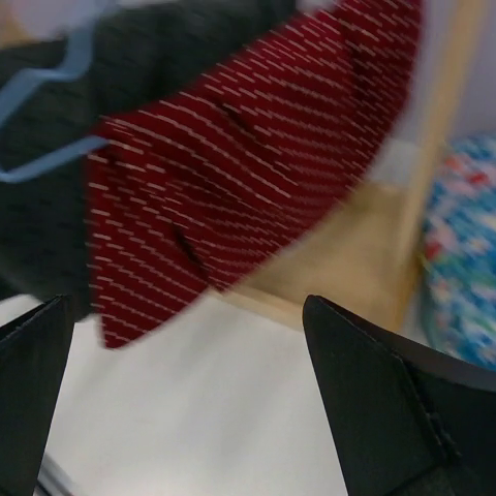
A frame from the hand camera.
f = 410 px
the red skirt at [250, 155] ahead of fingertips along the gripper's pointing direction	17.1 centimetres.
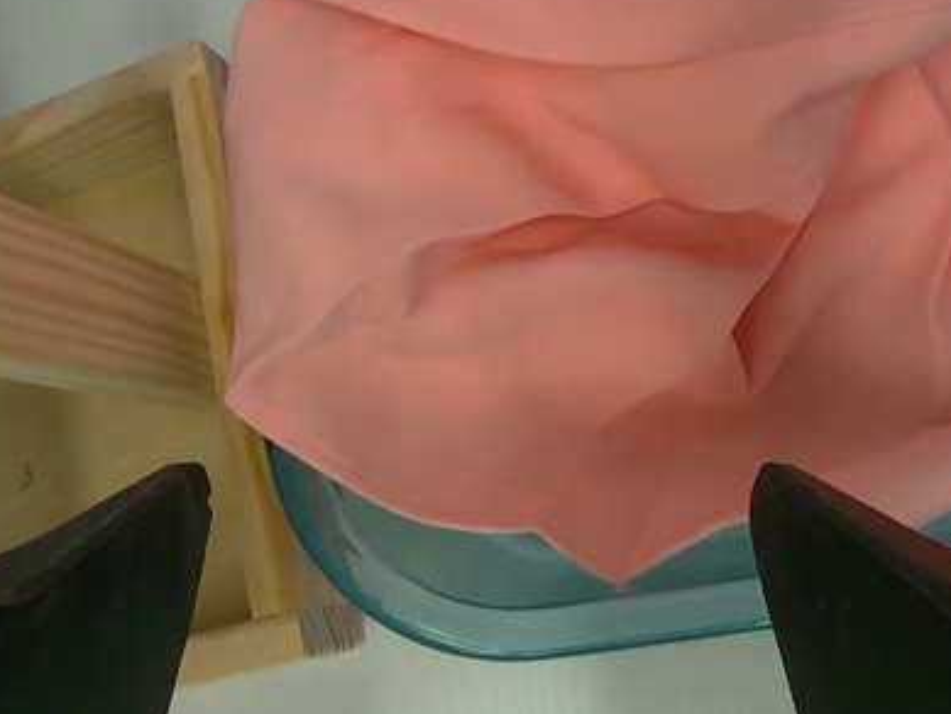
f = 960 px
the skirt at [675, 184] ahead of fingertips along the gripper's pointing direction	14.9 centimetres.
